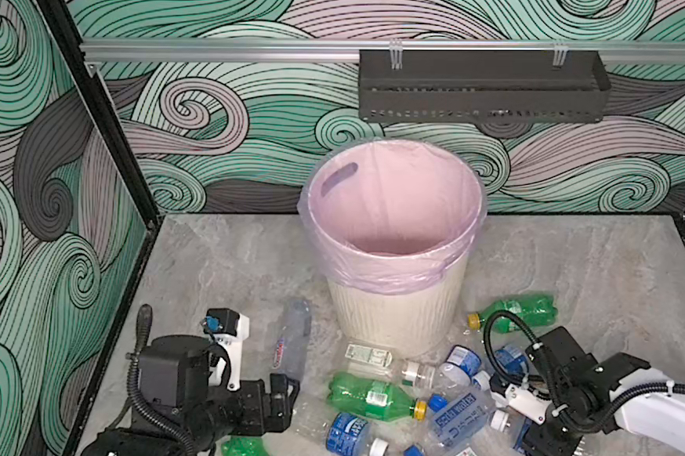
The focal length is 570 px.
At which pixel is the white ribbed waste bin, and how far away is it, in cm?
(387, 325), 91.8 cm
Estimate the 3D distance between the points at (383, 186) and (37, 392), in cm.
64.4
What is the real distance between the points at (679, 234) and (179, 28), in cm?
105.1
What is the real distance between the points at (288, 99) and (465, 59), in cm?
33.8
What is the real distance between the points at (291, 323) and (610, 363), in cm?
56.3
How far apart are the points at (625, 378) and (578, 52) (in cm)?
57.8
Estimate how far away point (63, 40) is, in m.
0.935
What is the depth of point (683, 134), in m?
1.128
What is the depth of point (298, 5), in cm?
92.9
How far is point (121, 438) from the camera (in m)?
0.505
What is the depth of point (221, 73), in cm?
102.2
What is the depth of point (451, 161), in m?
0.913
